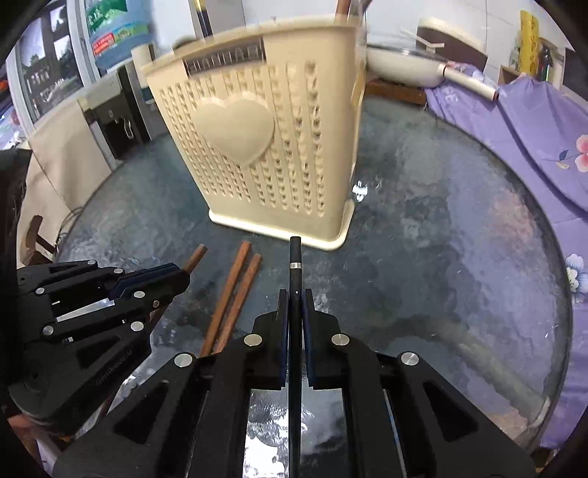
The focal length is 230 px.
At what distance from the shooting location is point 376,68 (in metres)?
0.529

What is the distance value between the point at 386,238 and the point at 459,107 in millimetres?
601

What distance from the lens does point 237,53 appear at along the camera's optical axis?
0.078m

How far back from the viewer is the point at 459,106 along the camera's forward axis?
0.436 m

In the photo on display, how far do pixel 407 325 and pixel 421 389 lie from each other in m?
0.096

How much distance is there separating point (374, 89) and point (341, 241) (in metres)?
0.591

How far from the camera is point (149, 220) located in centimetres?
23.1

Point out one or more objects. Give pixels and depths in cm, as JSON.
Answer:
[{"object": "black chopstick", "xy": [295, 264], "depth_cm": 13.6}, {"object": "white pan", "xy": [403, 63], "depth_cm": 44.1}]

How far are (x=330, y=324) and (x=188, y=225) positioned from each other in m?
0.183

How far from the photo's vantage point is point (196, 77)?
95 millimetres

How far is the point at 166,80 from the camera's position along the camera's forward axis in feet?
0.327

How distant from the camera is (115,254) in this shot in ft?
0.668

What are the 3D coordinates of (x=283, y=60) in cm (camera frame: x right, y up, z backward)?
(-0.4, 7.7, -7.7)

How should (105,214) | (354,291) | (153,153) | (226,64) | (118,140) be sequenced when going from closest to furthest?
1. (226,64)
2. (354,291)
3. (105,214)
4. (153,153)
5. (118,140)

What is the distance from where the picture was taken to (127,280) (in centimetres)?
11.2

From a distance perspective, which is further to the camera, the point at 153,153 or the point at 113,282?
the point at 153,153

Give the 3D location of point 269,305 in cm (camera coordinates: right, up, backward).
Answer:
(-1.7, -4.9, -15.6)

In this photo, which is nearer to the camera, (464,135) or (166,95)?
(166,95)
